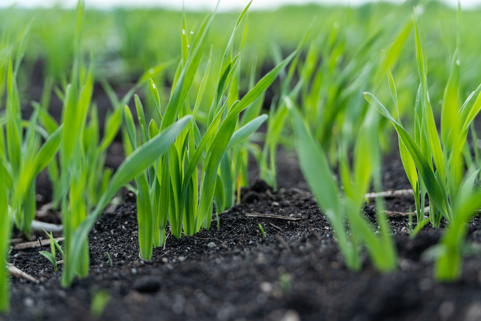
Query: Please compare the green seedling seen at (349, 194) and the small stick seen at (34, 244) and say which is nearer to the camera.
Result: the green seedling
Query: What is the distance between the small stick seen at (34, 244) and the green seedling seen at (349, 194), measured point to point (millimeters)?
Result: 249 mm
Query: How wide is the small stick seen at (34, 244), so I know how far to open the claw (millimeters)?
Result: 5 mm
